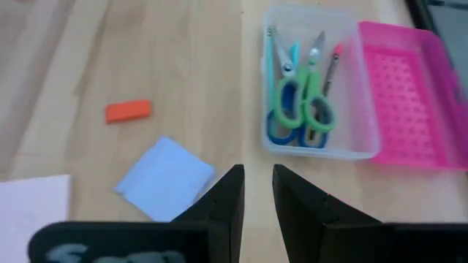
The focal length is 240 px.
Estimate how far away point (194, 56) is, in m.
0.32
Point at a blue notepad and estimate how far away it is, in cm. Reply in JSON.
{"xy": [168, 178], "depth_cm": 24.7}
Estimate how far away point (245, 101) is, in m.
0.30
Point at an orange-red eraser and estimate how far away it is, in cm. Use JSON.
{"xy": [130, 109], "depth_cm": 26.9}
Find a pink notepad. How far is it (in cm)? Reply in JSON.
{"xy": [34, 198], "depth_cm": 21.9}
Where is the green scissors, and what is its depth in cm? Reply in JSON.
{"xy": [300, 80], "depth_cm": 28.2}
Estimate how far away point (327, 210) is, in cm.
6.3
